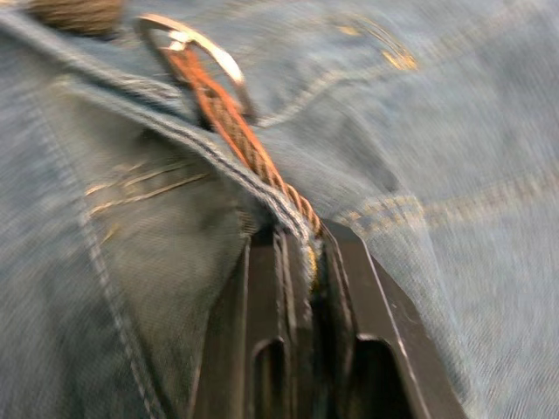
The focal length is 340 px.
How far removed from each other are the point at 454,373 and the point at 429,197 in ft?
0.171

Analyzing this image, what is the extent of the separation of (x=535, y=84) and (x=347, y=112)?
3.43 inches

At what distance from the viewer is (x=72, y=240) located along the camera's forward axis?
0.329ft

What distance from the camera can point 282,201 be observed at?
0.259ft

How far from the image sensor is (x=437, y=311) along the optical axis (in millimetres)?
86

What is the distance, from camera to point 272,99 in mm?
129

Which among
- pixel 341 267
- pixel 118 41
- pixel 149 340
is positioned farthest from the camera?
pixel 118 41

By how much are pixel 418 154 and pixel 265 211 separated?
6.8 cm

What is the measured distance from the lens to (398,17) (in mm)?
171

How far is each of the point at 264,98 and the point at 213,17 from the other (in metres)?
0.066

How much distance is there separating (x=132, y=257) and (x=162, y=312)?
0.064ft

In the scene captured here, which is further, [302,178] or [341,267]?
[302,178]

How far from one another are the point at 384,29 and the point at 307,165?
0.104 metres

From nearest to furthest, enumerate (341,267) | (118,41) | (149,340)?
(341,267), (149,340), (118,41)

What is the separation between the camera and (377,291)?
0.063m

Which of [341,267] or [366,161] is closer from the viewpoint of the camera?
[341,267]

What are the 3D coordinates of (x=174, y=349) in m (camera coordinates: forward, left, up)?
(0.089, 0.027, -0.037)

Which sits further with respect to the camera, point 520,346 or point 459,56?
point 459,56

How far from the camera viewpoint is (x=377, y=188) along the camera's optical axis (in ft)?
0.350

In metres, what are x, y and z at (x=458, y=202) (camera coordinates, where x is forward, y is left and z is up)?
(0.112, -0.059, 0.001)

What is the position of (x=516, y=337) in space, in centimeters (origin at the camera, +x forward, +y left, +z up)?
(9.4, -6.6, -3.6)

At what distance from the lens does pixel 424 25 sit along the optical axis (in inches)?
6.59

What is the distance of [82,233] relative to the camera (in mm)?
102
